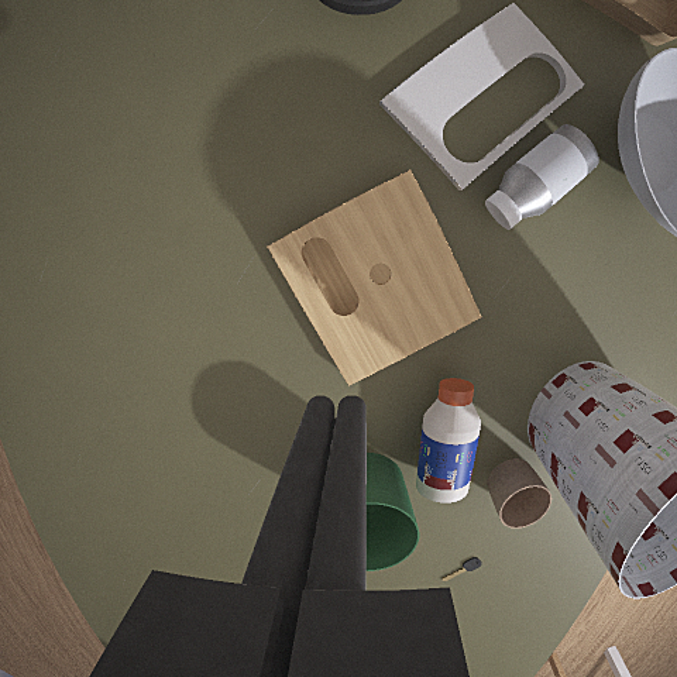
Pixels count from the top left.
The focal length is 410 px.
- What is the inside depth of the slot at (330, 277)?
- 0.016 m
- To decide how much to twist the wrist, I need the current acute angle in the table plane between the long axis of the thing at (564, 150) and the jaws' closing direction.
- 41°
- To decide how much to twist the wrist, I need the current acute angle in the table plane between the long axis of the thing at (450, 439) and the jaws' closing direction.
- 87°
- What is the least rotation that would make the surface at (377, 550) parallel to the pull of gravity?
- 3°
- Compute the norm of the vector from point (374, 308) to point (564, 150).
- 0.199 m
